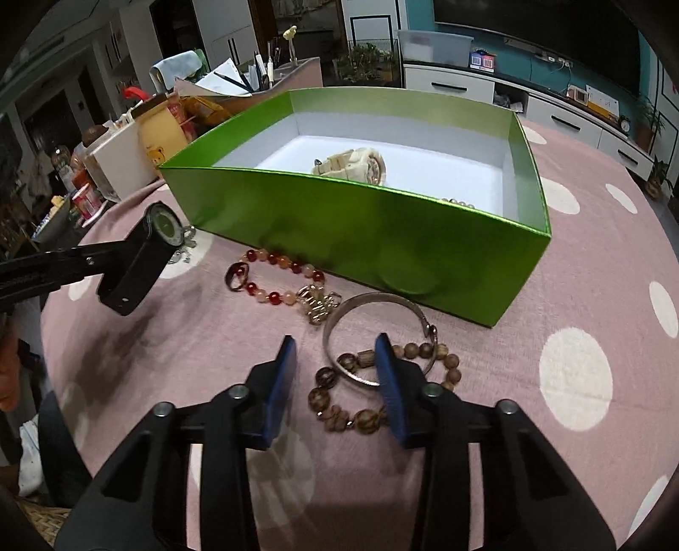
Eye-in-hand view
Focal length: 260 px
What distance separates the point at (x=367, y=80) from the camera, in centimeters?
Roughly 149.4 centimeters from the viewpoint.
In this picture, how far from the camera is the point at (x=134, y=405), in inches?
I'd say 4.9 inches.
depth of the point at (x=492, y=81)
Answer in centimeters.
Its depth is about 105.4 centimeters.
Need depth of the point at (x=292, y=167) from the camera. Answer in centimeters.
27.1 centimeters.
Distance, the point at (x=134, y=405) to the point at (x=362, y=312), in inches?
Best guess: 6.8 inches.
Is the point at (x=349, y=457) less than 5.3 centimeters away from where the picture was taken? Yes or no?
No
